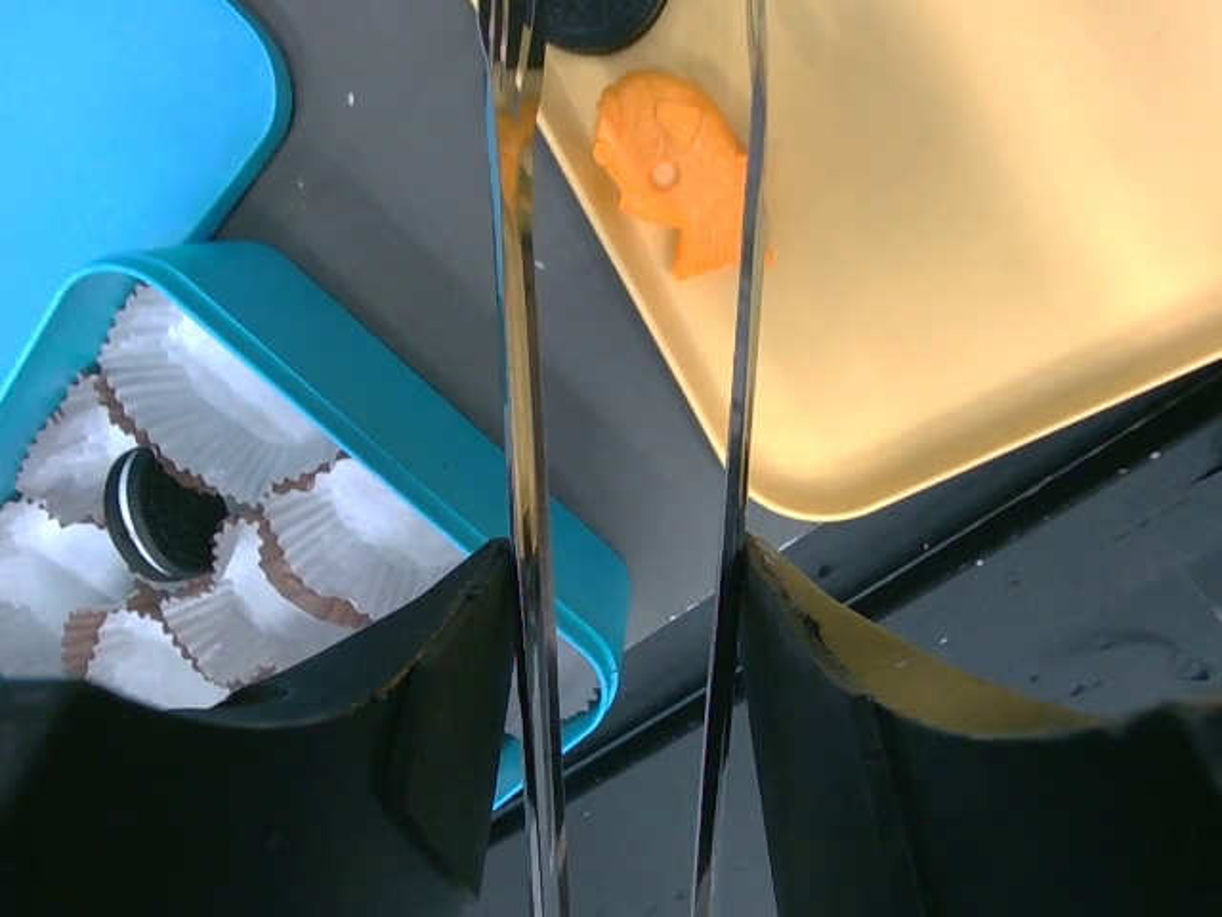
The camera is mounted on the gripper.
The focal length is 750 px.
Can you estimate how wide the black cookie at (163,524) actually is in m? Leave out the unit.
=> 0.04
How long would a straight line from the black cookie at (163,524) to the tray at (995,176) be in m? Leave out the unit.
=> 0.26
i need the depth for the black cookie at (163,524)
Give it in m. Leave out the unit.
=> 0.23
Where along the depth axis is the tray at (995,176), counting from the camera in m? Leave out the unit.
=> 0.20
